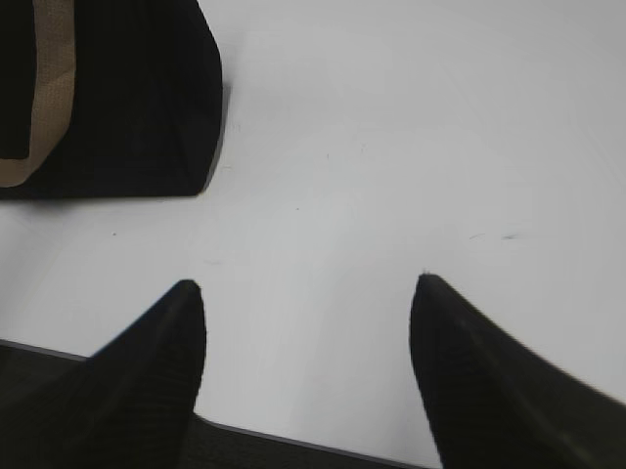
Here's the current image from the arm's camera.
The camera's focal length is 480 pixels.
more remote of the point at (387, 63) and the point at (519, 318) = the point at (387, 63)
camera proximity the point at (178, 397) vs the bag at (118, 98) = the point at (178, 397)
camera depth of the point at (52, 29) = 311 millimeters
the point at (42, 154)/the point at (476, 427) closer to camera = the point at (476, 427)
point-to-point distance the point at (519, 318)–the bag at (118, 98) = 334 millimeters
